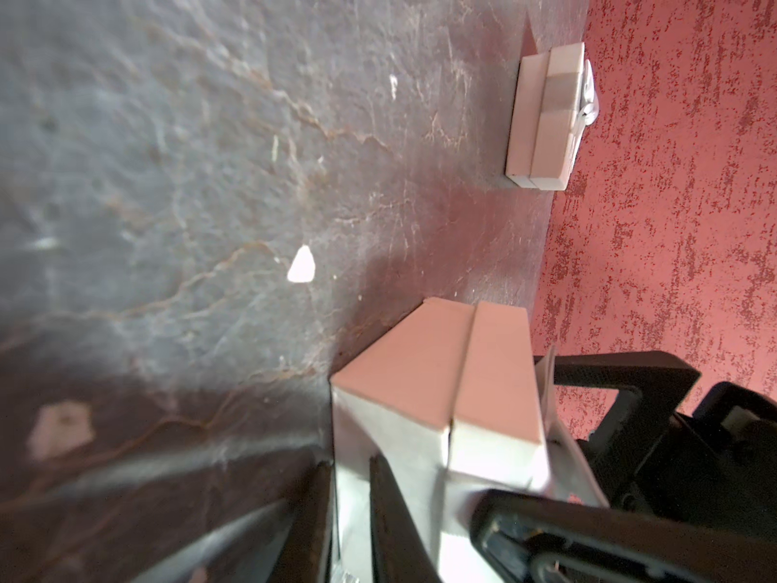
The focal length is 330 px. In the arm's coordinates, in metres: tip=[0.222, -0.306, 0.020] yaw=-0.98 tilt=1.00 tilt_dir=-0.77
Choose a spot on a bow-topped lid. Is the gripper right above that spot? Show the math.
Bow-topped lid: pixel (495, 394)
Spot straight below the gripper: (352, 475)
Error right in the picture ≈ 0.017 m
Error up in the picture ≈ 0.027 m
Picture right, in the arm's axes = (cos(yaw), sin(yaw)) = (cos(-0.98), sin(-0.98)) = (0.557, -0.830)
Picture up, in the arm's axes = (-sin(yaw), cos(yaw)) = (0.830, 0.557)
Move = error right · picture right + error up · picture up = 0.017 · (0.557, -0.830) + 0.027 · (0.830, 0.557) = (0.032, 0.001) m
Goal = tip + move = (0.222, -0.306) + (0.032, 0.001) = (0.254, -0.305) m
Distance to move = √(0.032² + 0.001²) = 0.032 m
Lined up (within 0.02 m)? 0.032 ≥ 0.02, so no
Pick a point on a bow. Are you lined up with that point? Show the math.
Bow: pixel (589, 112)
Spot straight below the gripper: (352, 475)
Error right in the picture ≈ 0.237 m
Error up in the picture ≈ 0.120 m
Picture right, in the arm's axes = (cos(yaw), sin(yaw)) = (cos(-0.98), sin(-0.98)) = (0.557, -0.830)
Picture up, in the arm's axes = (-sin(yaw), cos(yaw)) = (0.830, 0.557)
Move = error right · picture right + error up · picture up = 0.237 · (0.557, -0.830) + 0.120 · (0.830, 0.557) = (0.232, -0.130) m
Goal = tip + move = (0.222, -0.306) + (0.232, -0.130) = (0.454, -0.436) m
Distance to move = √(0.232² + (-0.130)²) = 0.266 m
Lined up (within 0.02 m)? 0.266 ≥ 0.02, so no
